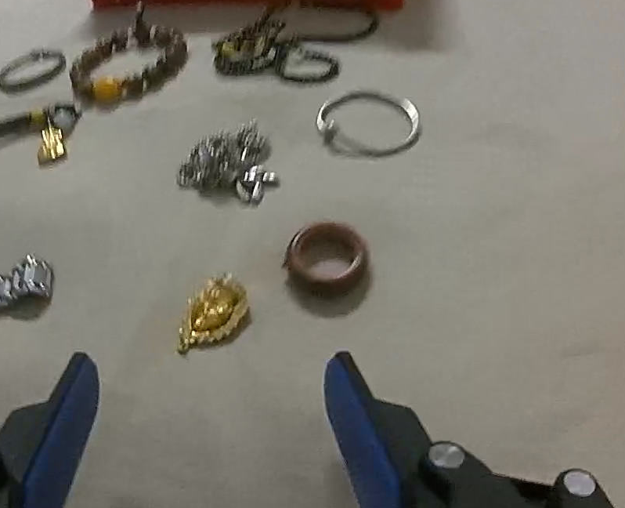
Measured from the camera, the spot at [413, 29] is 0.276 meters away.
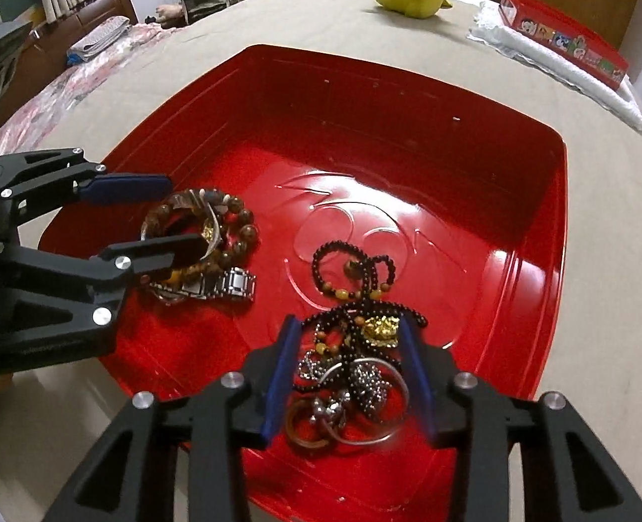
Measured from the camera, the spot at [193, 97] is 0.187 meters away.
